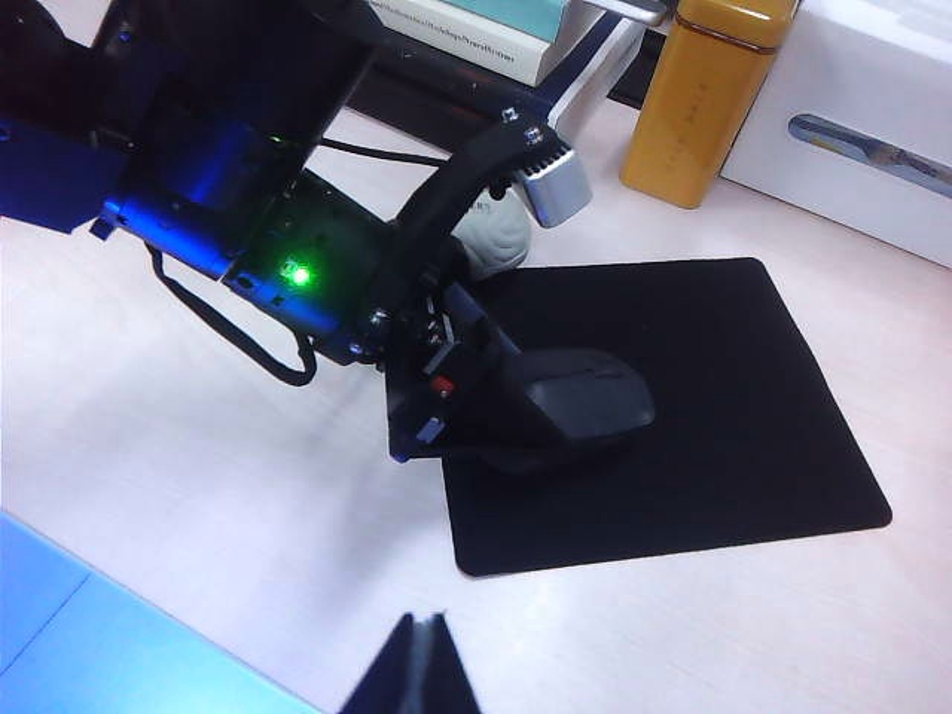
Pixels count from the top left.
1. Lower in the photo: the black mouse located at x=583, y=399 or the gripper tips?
The gripper tips.
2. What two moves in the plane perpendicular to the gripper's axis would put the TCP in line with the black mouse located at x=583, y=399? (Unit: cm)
Right 5.1 centimeters, down 9.8 centimeters.
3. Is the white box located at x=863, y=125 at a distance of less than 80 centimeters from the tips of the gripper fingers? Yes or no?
Yes.
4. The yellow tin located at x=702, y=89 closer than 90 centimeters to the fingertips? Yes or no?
Yes.
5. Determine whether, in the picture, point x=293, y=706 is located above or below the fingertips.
Below.
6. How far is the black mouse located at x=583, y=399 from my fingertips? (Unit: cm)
22.2 centimeters.
